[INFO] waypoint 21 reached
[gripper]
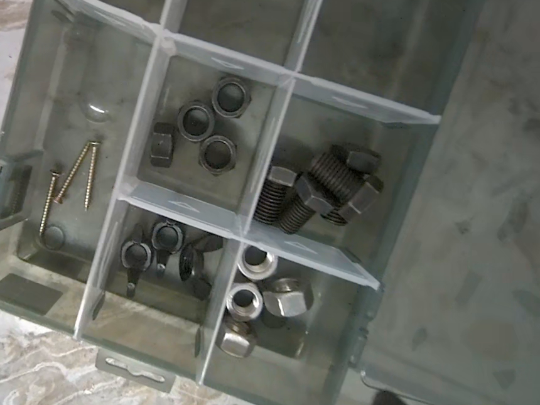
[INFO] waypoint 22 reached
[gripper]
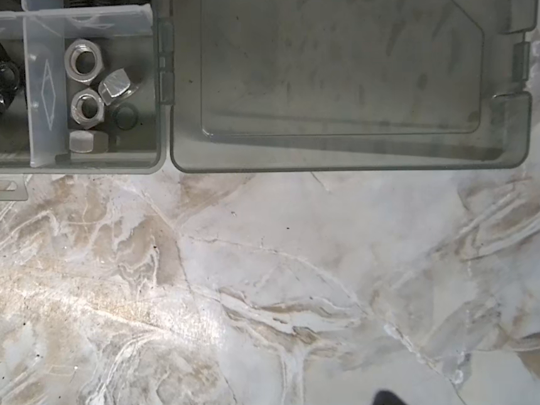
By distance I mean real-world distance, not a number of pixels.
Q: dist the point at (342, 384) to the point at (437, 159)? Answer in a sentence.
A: The Euclidean distance from the point at (342, 384) to the point at (437, 159) measures 0.143 meters.
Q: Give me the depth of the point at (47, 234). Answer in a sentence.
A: Looking through the camera, the point at (47, 234) is about 0.254 meters away.
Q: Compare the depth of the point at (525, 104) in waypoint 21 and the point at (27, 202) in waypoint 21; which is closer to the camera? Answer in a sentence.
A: In the comparison between the point at (525, 104) in waypoint 21 and the point at (27, 202) in waypoint 21, the closer to the camera is the point at (27, 202) in waypoint 21.
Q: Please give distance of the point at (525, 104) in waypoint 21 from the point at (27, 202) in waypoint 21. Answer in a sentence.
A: The straight-line distance between the point at (525, 104) in waypoint 21 and the point at (27, 202) in waypoint 21 is 0.282 meters.
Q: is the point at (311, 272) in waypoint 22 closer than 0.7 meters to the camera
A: Yep
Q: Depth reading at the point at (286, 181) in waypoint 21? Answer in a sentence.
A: In camera coordinates, the point at (286, 181) in waypoint 21 has a depth of 0.232 meters.
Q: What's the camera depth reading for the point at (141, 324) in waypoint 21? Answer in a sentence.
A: The point at (141, 324) in waypoint 21 lies at roughly 0.238 meters from the camera.
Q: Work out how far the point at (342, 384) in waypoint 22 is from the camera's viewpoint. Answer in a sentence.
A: Measured from the camera, the point at (342, 384) in waypoint 22 is 0.297 meters away.
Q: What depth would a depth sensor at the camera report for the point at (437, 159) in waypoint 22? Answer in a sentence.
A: The distance from the camera to the point at (437, 159) in waypoint 22 is 0.284 meters.
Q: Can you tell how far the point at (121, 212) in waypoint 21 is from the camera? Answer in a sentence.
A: The point at (121, 212) in waypoint 21 has a depth from the camera of 0.220 meters.
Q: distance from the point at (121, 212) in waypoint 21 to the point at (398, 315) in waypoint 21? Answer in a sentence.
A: The point at (121, 212) in waypoint 21 and the point at (398, 315) in waypoint 21 are 0.172 meters apart.
